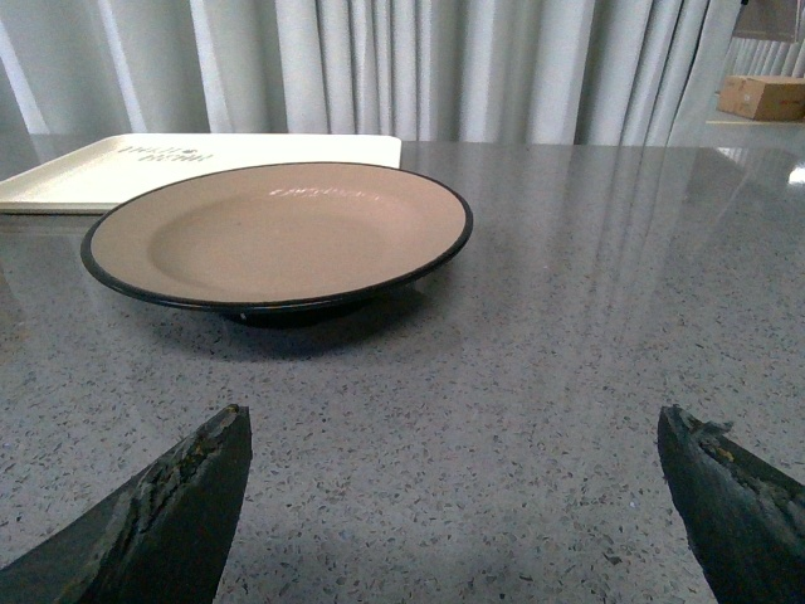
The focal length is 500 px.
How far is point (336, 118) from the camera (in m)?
0.691
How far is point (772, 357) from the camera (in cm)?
26.3
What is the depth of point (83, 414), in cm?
22.4
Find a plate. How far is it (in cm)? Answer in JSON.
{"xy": [283, 238], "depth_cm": 35.0}
